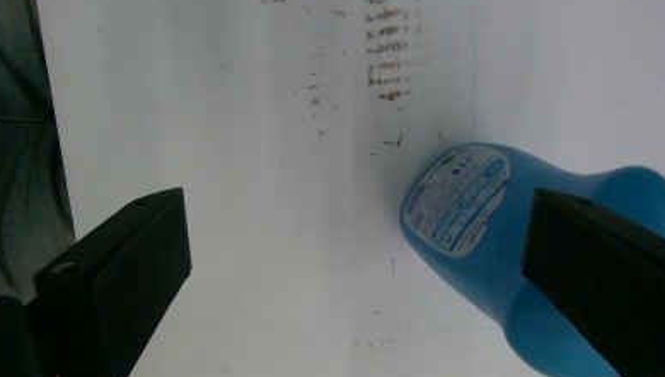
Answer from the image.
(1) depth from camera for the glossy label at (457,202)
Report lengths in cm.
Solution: 20.8 cm
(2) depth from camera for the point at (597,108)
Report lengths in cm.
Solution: 28.1 cm
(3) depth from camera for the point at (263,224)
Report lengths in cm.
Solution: 27.8 cm
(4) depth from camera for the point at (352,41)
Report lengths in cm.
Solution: 26.0 cm
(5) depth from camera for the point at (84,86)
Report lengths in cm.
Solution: 25.2 cm
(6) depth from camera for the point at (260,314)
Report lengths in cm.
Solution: 29.1 cm
